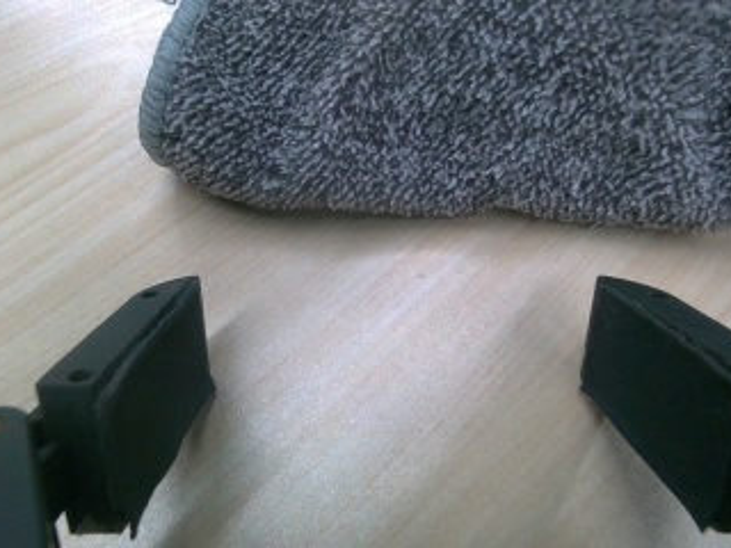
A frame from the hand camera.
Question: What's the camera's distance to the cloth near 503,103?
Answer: Approximately 12 centimetres

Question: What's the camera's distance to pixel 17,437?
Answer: Approximately 6 centimetres

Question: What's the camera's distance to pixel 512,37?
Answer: Approximately 12 centimetres

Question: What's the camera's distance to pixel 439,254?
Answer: Approximately 13 centimetres

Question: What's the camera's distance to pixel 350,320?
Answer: Approximately 12 centimetres

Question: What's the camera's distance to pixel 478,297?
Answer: Approximately 12 centimetres

